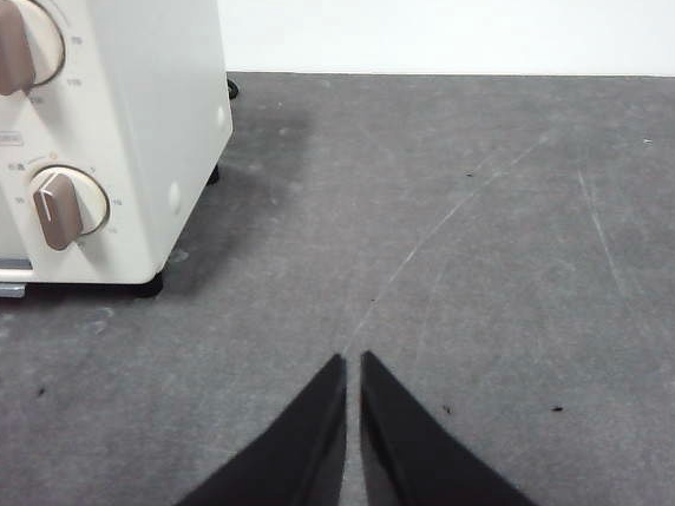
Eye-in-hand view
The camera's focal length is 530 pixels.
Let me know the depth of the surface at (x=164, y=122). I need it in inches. 11.3 in
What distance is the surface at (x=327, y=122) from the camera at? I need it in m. 0.551 m
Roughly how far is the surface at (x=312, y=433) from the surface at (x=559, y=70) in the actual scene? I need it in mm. 702 mm
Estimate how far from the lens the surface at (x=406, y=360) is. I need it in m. 0.280 m
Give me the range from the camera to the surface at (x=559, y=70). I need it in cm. 66.9 cm
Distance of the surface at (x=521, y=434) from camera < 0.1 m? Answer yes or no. No
